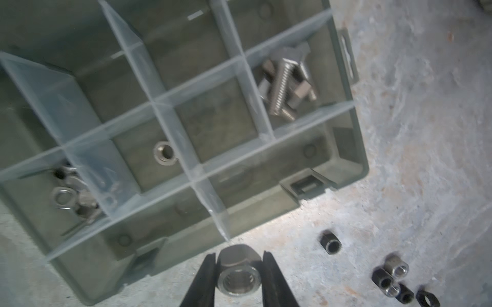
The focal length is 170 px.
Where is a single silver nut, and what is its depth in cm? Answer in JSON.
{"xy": [164, 153], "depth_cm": 18.8}
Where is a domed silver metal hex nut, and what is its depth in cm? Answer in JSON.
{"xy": [238, 275], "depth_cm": 8.8}
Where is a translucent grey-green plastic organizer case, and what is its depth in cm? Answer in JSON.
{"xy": [358, 138], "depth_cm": 15.3}
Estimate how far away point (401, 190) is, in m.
0.228
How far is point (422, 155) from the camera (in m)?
0.221
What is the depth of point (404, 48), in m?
0.192
